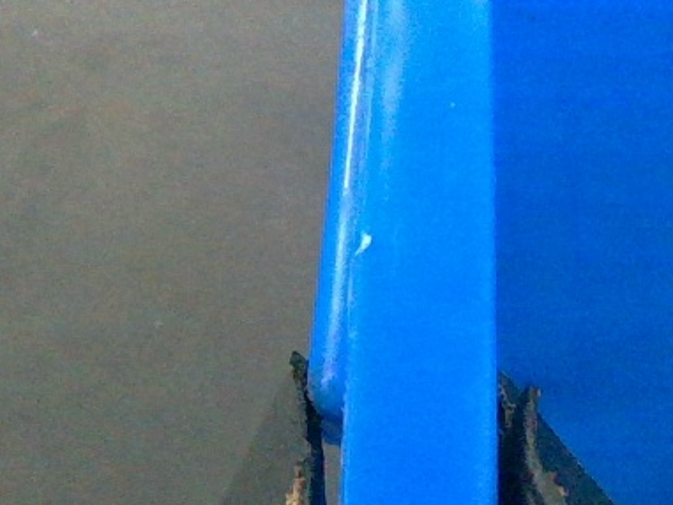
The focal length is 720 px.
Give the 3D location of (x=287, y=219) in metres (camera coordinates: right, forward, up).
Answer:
(-0.041, 0.585, 0.027)

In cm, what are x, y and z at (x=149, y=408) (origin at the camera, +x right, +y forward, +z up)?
(-11.2, 43.0, -9.4)

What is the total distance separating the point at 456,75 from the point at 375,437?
4.4 centimetres

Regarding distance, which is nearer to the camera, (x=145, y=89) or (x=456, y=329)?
(x=456, y=329)

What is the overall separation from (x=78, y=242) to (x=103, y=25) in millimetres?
454

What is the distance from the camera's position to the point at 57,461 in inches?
15.82

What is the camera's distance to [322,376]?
0.08 meters

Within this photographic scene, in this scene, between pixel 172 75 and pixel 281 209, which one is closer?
pixel 281 209

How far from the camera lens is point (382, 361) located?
2.98 inches

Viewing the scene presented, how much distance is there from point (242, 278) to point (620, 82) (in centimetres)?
31.9

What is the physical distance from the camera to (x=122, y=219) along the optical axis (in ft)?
1.92

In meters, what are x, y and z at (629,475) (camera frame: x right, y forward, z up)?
(0.095, 0.231, -0.072)

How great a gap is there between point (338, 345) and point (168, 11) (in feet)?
3.10

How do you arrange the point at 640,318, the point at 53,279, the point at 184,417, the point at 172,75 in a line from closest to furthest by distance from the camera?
the point at 640,318 → the point at 184,417 → the point at 53,279 → the point at 172,75

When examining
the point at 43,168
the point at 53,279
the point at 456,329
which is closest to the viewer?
the point at 456,329

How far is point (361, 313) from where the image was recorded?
7.8 centimetres

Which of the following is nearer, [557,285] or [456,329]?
[456,329]

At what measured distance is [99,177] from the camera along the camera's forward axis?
0.64m

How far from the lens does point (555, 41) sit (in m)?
0.28

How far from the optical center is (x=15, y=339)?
47.7 centimetres

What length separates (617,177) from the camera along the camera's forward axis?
0.26 metres

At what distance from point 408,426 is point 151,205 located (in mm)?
556
